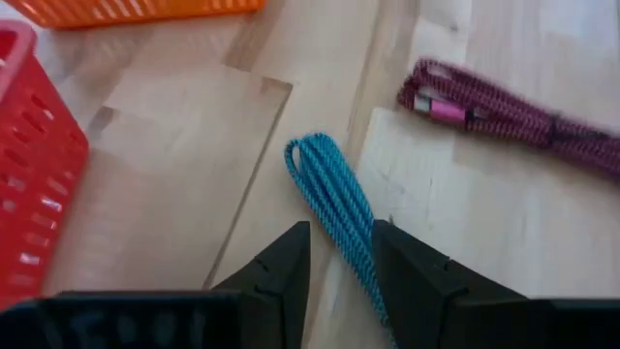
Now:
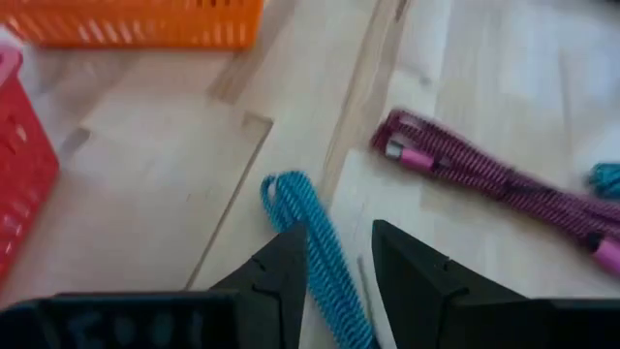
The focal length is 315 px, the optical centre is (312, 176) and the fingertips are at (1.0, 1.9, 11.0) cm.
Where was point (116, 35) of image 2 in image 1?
[128, 9]
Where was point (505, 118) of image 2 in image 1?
[547, 60]
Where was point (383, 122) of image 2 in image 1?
[409, 75]
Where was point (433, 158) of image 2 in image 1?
[466, 110]
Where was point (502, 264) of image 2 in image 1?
[547, 220]
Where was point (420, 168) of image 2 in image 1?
[452, 121]
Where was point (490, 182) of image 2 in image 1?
[532, 131]
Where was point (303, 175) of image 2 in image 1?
[327, 137]
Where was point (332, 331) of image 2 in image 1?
[368, 291]
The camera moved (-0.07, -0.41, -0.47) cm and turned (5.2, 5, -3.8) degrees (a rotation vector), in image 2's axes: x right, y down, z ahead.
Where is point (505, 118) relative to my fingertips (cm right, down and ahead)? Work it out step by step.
Same point in image 1: (547, 60)
Lens distortion: small
Without the rotation = (547, 60) rotated by (-5.2, -5, 3.8) degrees = (507, 111)
Parallax in y = 111 - 118 = -7 px, too small to triangulate
Depth by eye ~ 20.4 cm
Right of the camera = (x - centre x) * depth / focal length = (505 - 312) * 20.4 / 315 = 12.5 cm
Down from the camera = (y - centre y) * depth / focal length = (118 - 176) * 20.4 / 315 = -3.8 cm
Offset = (right, down, depth) - fingertips = (12.5, -3.8, 20.4) - (1.0, 1.9, 11.0) = (11.5, -5.7, 9.4) cm
Between the fingers? no
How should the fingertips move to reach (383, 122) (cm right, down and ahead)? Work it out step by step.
Same point in image 1: (409, 75)
Lens distortion: small
Without the rotation = (409, 75) rotated by (-5.2, -5, 3.8) degrees = (383, 113)
Parallax in y = 113 - 122 = -9 px, too small to triangulate
Depth by eye ~ 17.0 cm
Right of the camera = (x - centre x) * depth / focal length = (383 - 312) * 17.0 / 315 = 3.8 cm
Down from the camera = (y - centre y) * depth / focal length = (122 - 176) * 17.0 / 315 = -2.9 cm
Offset = (right, down, depth) - fingertips = (3.8, -2.9, 17.0) - (1.0, 1.9, 11.0) = (2.8, -4.8, 6.0) cm
Between the fingers? no
